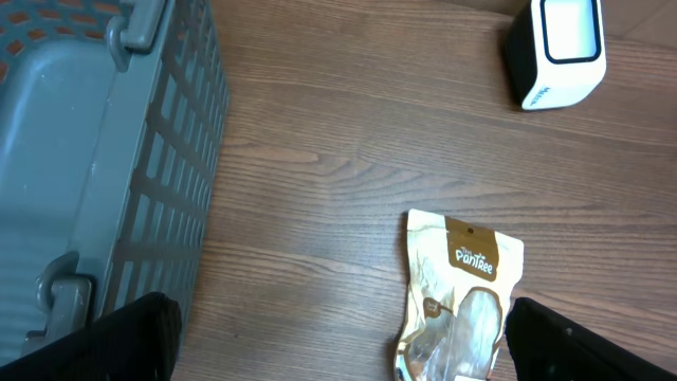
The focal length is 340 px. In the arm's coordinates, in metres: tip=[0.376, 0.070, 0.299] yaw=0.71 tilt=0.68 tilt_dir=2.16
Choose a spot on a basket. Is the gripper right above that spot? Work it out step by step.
Basket: pixel (111, 233)
Going straight down, the gripper lands at: (311, 278)
Error right in the image ≈ -0.091 m
Error up in the image ≈ 0.024 m
Image right, in the arm's axes = (cos(yaw), sin(yaw)) = (cos(0.71), sin(0.71)) = (0.758, 0.652)
Image up, in the arm's axes = (-sin(yaw), cos(yaw)) = (-0.652, 0.758)
Move = error right * image right + error up * image up = -0.091 * (0.758, 0.652) + 0.024 * (-0.652, 0.758) = (-0.085, -0.041) m
New position = tip + move = (0.376, 0.070) + (-0.085, -0.041) = (0.291, 0.029) m
Distance to move = sqrt((-0.085)^2 + (-0.041)^2) = 0.094 m
Lined up (within 0.02 m)? 0.094 >= 0.02, so no
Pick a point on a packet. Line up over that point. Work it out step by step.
Packet: pixel (467, 258)
Going straight down, the gripper lands at: (311, 278)
Error right in the image ≈ 0.166 m
Error up in the image ≈ 0.022 m
Image right, in the arm's axes = (cos(yaw), sin(yaw)) = (cos(0.71), sin(0.71)) = (0.758, 0.652)
Image up, in the arm's axes = (-sin(yaw), cos(yaw)) = (-0.652, 0.758)
Move = error right * image right + error up * image up = 0.166 * (0.758, 0.652) + 0.022 * (-0.652, 0.758) = (0.111, 0.125) m
New position = tip + move = (0.376, 0.070) + (0.111, 0.125) = (0.487, 0.195) m
Distance to move = sqrt(0.111^2 + 0.125^2) = 0.167 m
Lined up before moving (within 0.02 m)? 0.167 >= 0.02, so no
